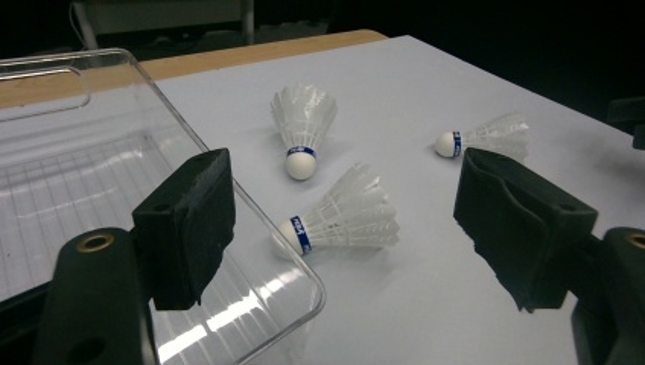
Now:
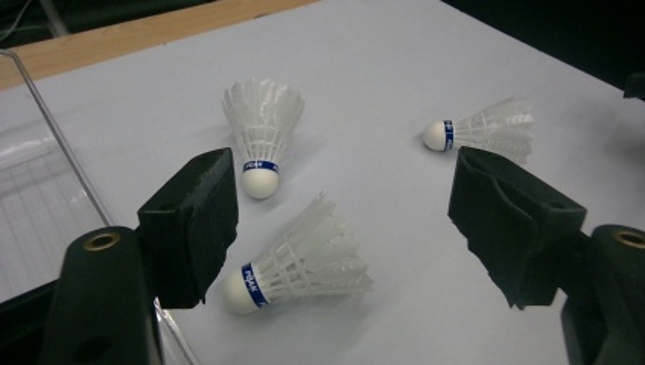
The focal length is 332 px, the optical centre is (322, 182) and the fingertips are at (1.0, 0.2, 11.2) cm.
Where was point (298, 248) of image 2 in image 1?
[339, 200]
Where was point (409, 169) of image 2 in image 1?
[424, 170]
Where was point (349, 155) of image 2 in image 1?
[372, 156]
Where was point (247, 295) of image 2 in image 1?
[294, 239]
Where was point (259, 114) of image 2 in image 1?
[303, 111]
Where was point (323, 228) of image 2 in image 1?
[360, 183]
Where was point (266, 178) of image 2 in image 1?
[308, 161]
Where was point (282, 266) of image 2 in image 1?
[324, 216]
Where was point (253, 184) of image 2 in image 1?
[296, 165]
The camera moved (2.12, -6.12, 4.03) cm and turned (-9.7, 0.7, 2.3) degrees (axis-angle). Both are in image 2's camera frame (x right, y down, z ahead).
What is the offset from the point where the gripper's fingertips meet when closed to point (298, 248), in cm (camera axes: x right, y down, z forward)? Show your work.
Same point in image 1: (339, 200)
Lens distortion: small
Corrected for the turn = (339, 200) rotated by (9.7, -0.7, -2.3) degrees = (335, 143)
Disparity in y = 143 - 248 = -105 px
Pixels from centre = 143 - 182 = -39 px
Depth = (focal length * move down - pixels from centre * move ahead) / disparity = (332 * (-6.12) - (-39) * 4.03) / (-105) = (-2031.84 - (-157.17)) / (-105) = -1874.67 / (-105) = 17.9 cm
Right of the camera = (x - centre x) * depth / focal length = (298 - 322) * 17.9 / 332 = -1.3 cm
Down from the camera = (y - centre y) * depth / focal length = (248 - 182) * 17.9 / 332 = 3.6 cm
Offset = (right, down, depth) - fingertips = (-1.3, 3.6, 17.9) - (1.0, 0.2, 11.2) = (-2.3, 3.4, 6.7) cm
Between the fingers? no
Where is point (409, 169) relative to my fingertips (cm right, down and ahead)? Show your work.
Same point in image 1: (424, 170)
Lens distortion: small
Corrected for the turn = (424, 170) rotated by (9.7, -0.7, -2.3) degrees = (420, 109)
Disparity in y = 109 - 169 = -60 px
Pixels from centre = 109 - 182 = -73 px
Depth = (focal length * move down - pixels from centre * move ahead) / disparity = (332 * (-6.12) - (-73) * 4.03) / (-60) = (-2031.84 - (-294.19)) / (-60) = -1737.65 / (-60) = 29.0 cm
Right of the camera = (x - centre x) * depth / focal length = (409 - 322) * 29.0 / 332 = 7.6 cm
Down from the camera = (y - centre y) * depth / focal length = (169 - 182) * 29.0 / 332 = -1.1 cm
Offset = (right, down, depth) - fingertips = (7.6, -1.1, 29.0) - (1.0, 0.2, 11.2) = (6.6, -1.3, 17.8) cm
Between the fingers? no
